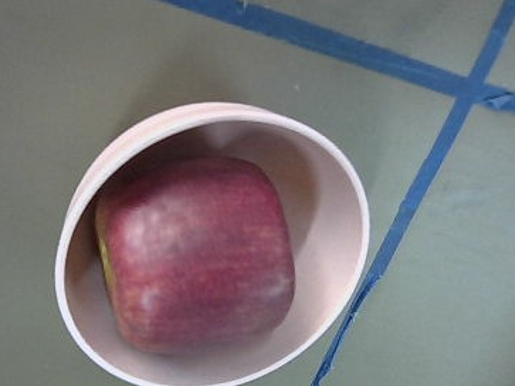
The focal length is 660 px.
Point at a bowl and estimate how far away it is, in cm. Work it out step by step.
Pixel: (317, 182)
Endpoints: (69, 203), (349, 297)
Size in pixels = √((349 - 69)² + (297 - 203)²) = 295 px
True size ≈ 11.7 cm
Distance = focal length × true size / size in pixels = 660 × 11.7 / 295 = 26.2 cm
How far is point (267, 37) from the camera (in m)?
0.26
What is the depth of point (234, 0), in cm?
25.0
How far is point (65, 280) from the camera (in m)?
0.23
